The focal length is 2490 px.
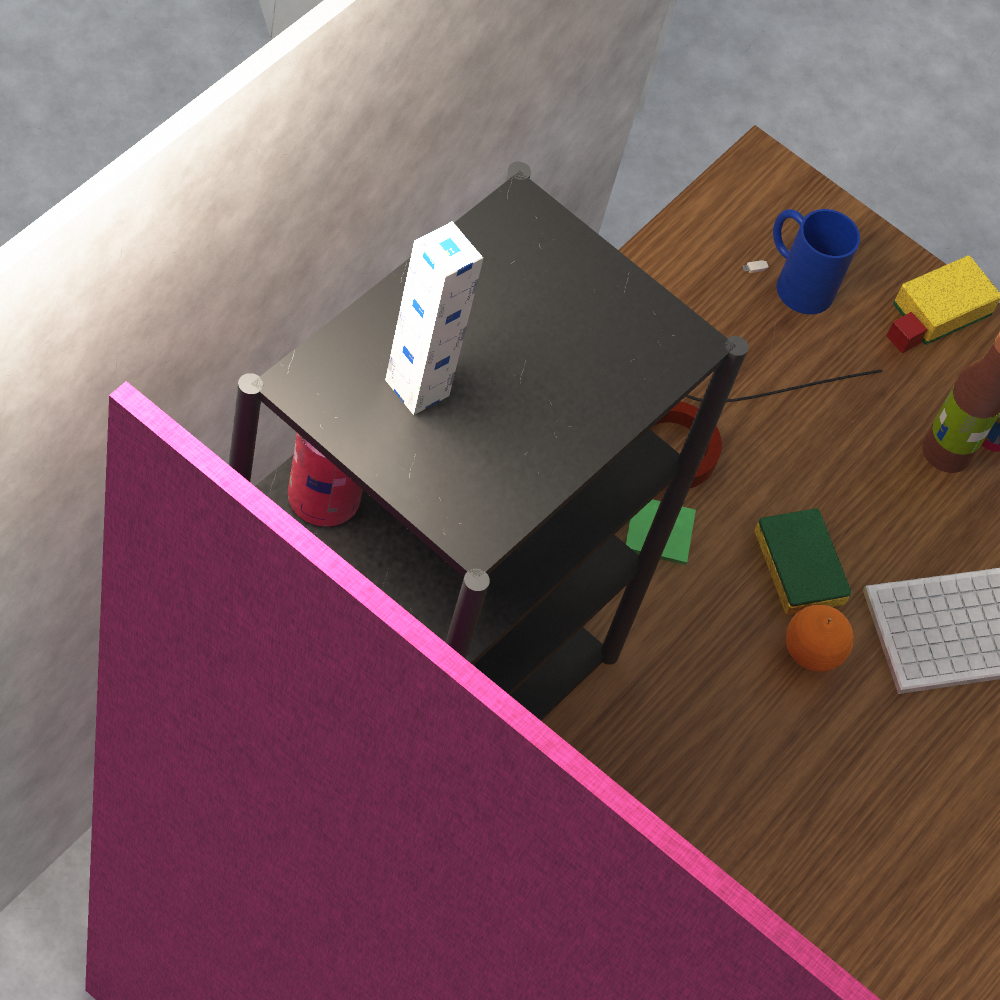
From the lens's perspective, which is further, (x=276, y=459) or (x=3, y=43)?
(x=3, y=43)

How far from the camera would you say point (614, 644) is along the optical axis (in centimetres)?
262.6

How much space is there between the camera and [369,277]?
9.311ft

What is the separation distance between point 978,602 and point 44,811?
119.8 centimetres

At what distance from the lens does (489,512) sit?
6.719ft

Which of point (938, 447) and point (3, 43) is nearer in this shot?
point (938, 447)

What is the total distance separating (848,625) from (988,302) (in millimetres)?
510

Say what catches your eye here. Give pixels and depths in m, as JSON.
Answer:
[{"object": "sponge", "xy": [802, 560], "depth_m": 2.740}, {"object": "plug", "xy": [755, 266], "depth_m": 2.970}]

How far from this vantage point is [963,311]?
2939 mm

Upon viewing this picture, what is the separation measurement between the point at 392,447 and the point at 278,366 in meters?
0.121

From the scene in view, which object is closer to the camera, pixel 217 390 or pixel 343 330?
pixel 343 330

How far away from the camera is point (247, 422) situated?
2.108 m

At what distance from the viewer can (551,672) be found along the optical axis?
103.73 inches

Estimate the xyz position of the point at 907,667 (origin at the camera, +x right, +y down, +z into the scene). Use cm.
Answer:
(44.2, 18.2, 270.0)

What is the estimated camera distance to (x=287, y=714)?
221.7cm

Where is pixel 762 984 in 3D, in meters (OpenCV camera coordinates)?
(0.204, 0.377, 1.939)

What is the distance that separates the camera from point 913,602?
274.8 cm

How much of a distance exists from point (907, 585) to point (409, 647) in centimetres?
94.5
